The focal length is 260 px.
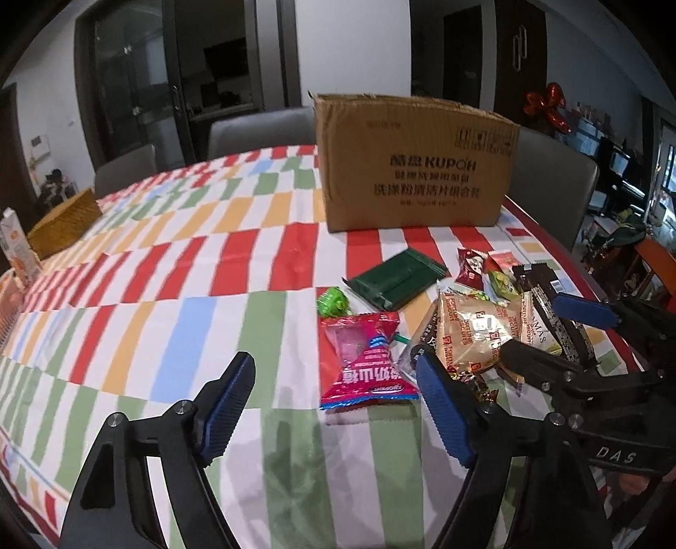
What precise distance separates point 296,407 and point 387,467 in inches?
2.68

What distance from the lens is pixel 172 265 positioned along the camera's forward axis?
0.877ft

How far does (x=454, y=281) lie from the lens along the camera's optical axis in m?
0.228

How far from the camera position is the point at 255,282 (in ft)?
0.780

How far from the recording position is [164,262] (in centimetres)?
27.3

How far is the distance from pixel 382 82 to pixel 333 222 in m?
1.269

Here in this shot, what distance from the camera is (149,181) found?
0.583m

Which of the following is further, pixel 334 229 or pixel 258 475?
pixel 334 229

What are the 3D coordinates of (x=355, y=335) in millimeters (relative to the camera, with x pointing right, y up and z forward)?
(13, -30, 162)

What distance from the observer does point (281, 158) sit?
0.537 metres

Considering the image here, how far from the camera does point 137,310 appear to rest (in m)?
0.216

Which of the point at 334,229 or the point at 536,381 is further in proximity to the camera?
the point at 334,229

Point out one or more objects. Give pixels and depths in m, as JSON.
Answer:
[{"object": "striped tablecloth", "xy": [169, 296], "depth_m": 0.229}, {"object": "pink foil candy packet", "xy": [363, 363], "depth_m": 0.143}, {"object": "flat dark green packet", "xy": [395, 283], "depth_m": 0.216}, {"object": "small green wrapped sweet", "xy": [334, 302], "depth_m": 0.189}]

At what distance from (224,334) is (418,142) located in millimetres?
249

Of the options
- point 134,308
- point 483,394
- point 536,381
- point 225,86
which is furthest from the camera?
point 225,86

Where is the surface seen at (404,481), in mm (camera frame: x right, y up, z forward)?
(40, -110, 113)

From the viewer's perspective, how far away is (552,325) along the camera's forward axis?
0.158m

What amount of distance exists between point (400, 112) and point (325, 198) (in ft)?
0.386
